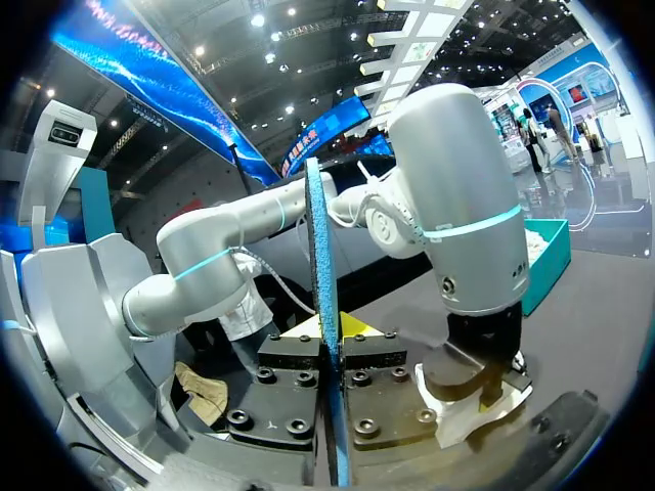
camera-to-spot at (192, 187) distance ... 5.73 m
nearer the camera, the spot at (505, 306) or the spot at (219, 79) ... the spot at (505, 306)
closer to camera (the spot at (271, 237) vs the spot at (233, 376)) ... the spot at (233, 376)
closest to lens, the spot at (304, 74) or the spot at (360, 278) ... the spot at (360, 278)
